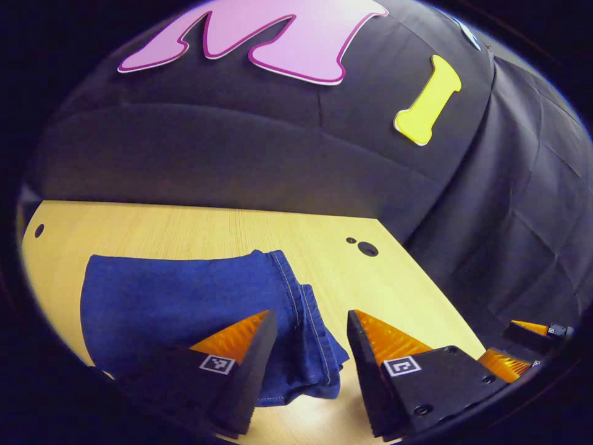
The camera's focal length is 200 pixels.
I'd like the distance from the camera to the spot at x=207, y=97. 20.2 cm
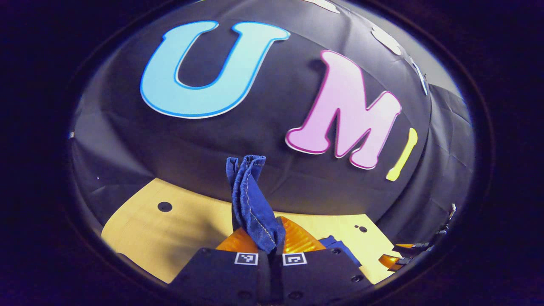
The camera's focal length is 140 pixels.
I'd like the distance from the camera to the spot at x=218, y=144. 30.6 cm
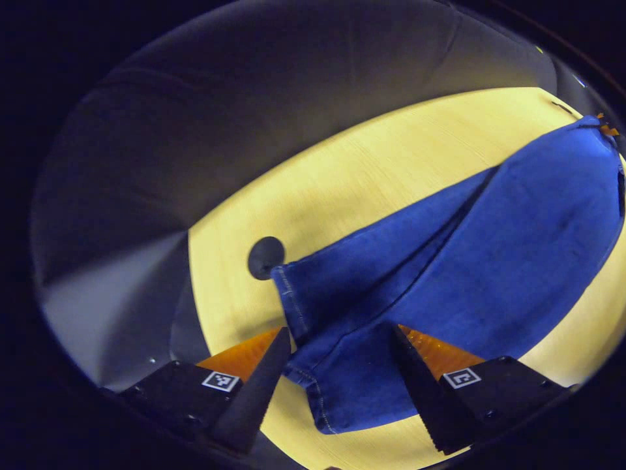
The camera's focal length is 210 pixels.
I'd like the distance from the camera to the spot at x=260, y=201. 29.7 cm
